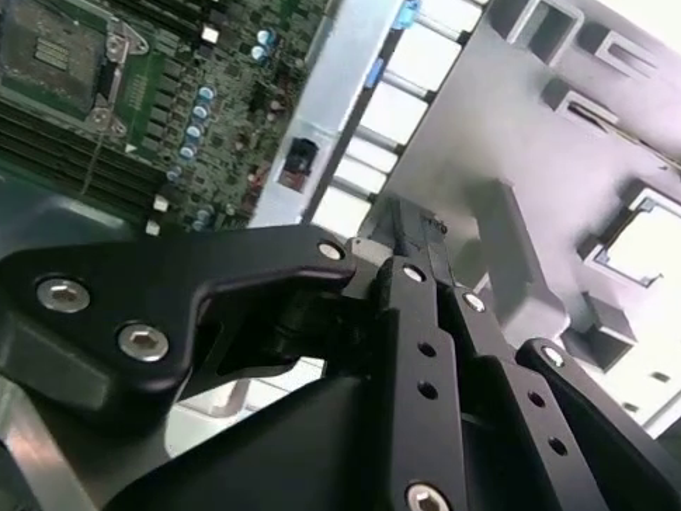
point (118, 322) depth estimate (centimetres): 7.5
spatial distance point (301, 28) to the cpu seen at (653, 246) (centimetres): 26.6
point (239, 79) distance from lens (centimetres): 33.4
